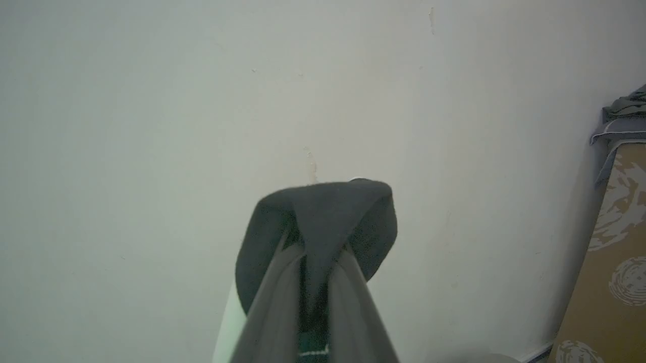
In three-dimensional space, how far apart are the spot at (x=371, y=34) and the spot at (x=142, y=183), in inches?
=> 18.5 in
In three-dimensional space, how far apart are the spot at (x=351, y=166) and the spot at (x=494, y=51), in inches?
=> 18.0 in
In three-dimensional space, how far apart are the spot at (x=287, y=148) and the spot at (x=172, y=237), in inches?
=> 9.6 in
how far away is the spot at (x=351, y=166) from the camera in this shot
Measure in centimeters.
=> 48.9 cm
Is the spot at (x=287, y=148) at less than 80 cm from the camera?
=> Yes
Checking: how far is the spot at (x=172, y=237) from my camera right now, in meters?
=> 0.414 m
